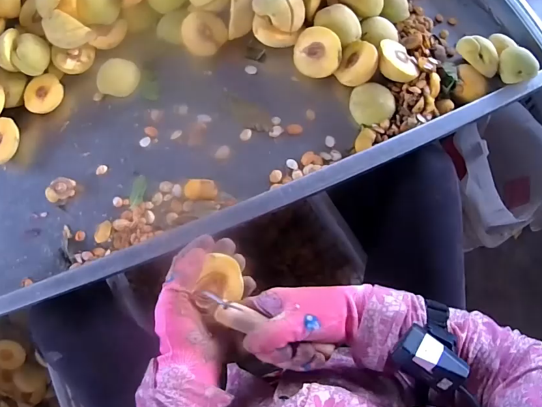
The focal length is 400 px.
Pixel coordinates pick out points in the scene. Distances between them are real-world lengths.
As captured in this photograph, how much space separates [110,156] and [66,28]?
19.0 centimetres

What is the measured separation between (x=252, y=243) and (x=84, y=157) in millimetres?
292

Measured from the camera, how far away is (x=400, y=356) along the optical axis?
303 millimetres

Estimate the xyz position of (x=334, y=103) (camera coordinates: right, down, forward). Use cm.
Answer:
(8.7, -13.0, 51.5)

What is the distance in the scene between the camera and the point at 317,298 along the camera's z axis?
34.8 centimetres

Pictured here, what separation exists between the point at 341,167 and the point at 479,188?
0.32 meters

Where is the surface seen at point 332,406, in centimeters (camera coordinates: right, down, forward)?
(5.6, 16.1, 29.0)

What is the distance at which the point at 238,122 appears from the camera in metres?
0.51

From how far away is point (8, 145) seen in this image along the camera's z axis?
470mm

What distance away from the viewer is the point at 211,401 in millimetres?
319

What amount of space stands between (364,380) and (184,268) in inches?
8.34

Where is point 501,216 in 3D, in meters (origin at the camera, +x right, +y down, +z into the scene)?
(0.378, 0.023, 0.571)

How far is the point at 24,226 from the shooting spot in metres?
0.47

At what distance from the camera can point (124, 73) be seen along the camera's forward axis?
0.52 meters

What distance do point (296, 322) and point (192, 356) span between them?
96 millimetres

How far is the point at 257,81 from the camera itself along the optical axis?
1.724 feet

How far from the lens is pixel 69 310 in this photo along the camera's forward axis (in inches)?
18.25

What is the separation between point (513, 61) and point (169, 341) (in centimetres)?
57.9
